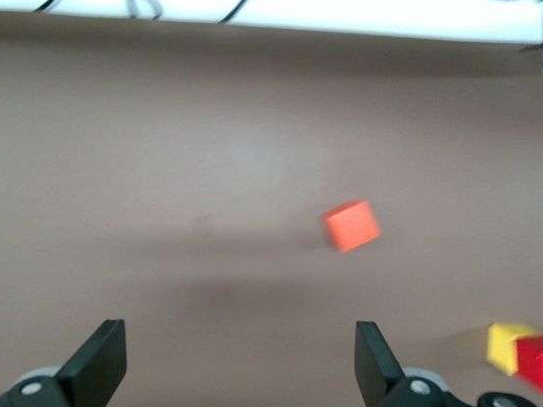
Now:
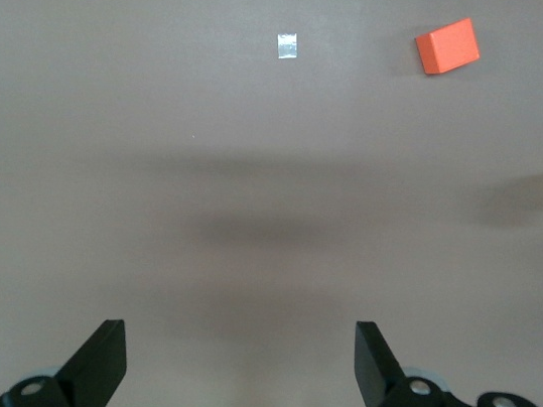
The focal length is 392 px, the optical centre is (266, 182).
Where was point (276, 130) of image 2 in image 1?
[196, 305]
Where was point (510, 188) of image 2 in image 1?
[432, 349]
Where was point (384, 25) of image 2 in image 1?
[292, 203]
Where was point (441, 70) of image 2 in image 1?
[345, 246]
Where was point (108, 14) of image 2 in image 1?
[29, 202]
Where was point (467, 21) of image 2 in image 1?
[365, 201]
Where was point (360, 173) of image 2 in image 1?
[282, 343]
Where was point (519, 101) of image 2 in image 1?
[425, 264]
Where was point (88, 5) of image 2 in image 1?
[9, 194]
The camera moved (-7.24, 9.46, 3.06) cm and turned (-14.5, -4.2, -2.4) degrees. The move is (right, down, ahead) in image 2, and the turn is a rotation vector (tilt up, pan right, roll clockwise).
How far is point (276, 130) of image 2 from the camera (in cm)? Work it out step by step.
Match in image 1: (196, 305)
Lens distortion: small
With the camera's turn undone = (196, 305) rotated by (14.5, 4.2, 2.4) degrees = (225, 199)
Shift in y = 199 − 130 = 69 px
Pixels from centre = 199 − 182 = 17 px
Depth = (focal length × move down − pixels from centre × move ahead) ÷ shift = (392 × 9.46 − 17 × 3.06) ÷ 69 = (3708.32 − 52.02) ÷ 69 = 3656.3 ÷ 69 = 53.0 cm
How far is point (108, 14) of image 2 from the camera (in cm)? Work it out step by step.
Match in image 1: (29, 202)
Lens distortion: small
With the camera's turn undone = (29, 202) rotated by (14.5, 4.2, 2.4) degrees = (63, 94)
Shift in y = 94 − 14 = 80 px
Pixels from centre = 94 − 182 = -88 px
Depth = (focal length × move down − pixels from centre × move ahead) ÷ shift = (392 × 9.46 − (-88) × 3.06) ÷ 80 = (3708.32 − (-269.28)) ÷ 80 = 3977.6 ÷ 80 = 49.7 cm
